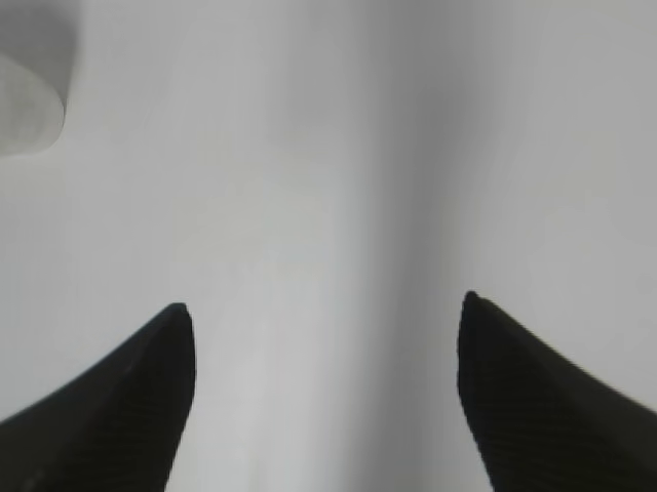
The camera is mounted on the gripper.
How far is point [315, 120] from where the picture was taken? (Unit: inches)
12.7 inches

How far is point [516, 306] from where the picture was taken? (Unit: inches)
13.2 inches

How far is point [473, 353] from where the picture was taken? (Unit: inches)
4.3 inches

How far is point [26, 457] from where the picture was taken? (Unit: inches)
2.5 inches

